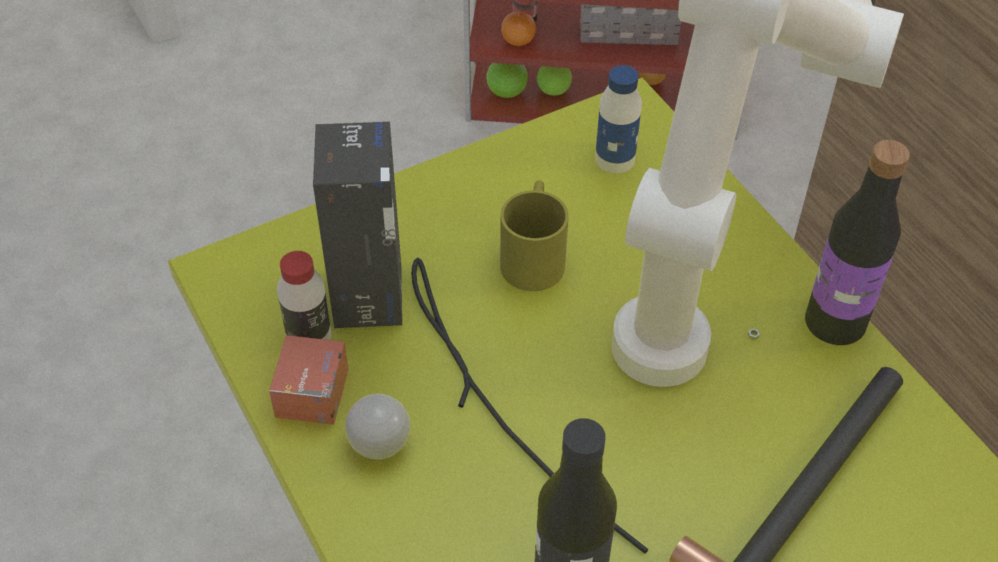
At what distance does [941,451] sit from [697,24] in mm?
460

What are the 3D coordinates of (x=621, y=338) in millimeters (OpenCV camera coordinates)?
(114, 54, 1222)

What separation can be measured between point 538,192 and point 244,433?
1.038m

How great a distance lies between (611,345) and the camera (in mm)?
1251

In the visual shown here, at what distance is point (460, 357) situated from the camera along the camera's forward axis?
1.244 meters

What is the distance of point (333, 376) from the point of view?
3.875 feet

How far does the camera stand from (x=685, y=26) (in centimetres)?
256.0

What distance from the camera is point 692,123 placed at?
105.0 centimetres

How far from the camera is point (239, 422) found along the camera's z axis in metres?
2.166

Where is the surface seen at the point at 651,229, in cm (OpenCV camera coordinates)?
(12.7, -4.3, 108.9)

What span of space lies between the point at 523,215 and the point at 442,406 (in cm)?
21.8

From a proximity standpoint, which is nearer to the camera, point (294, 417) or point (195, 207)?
point (294, 417)

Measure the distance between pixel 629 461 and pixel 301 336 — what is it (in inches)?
12.88

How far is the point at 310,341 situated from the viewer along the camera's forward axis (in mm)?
1206

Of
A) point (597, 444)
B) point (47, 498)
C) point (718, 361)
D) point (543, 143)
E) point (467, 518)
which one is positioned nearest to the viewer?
point (597, 444)

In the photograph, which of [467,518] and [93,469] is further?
[93,469]

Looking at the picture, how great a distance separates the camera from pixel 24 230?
2436 millimetres
